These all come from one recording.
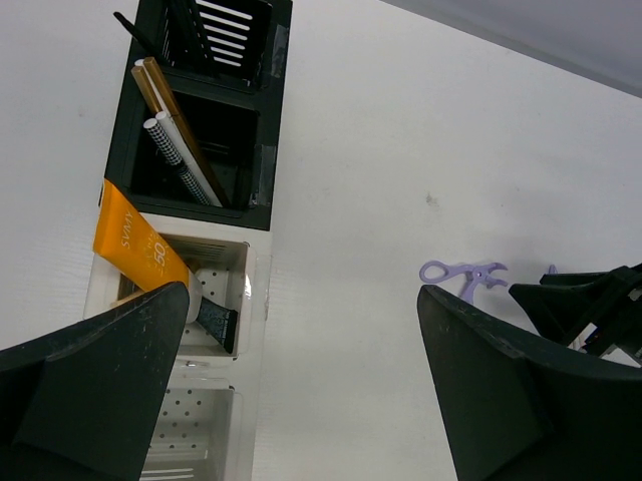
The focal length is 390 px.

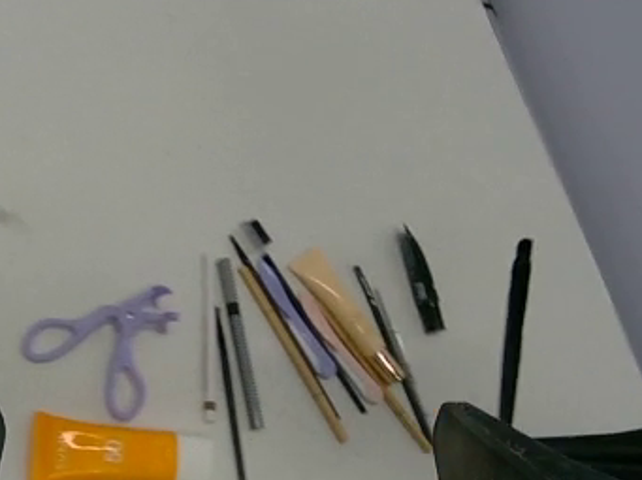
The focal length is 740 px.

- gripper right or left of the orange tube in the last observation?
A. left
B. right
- B
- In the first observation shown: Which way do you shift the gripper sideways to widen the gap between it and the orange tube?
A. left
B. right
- B
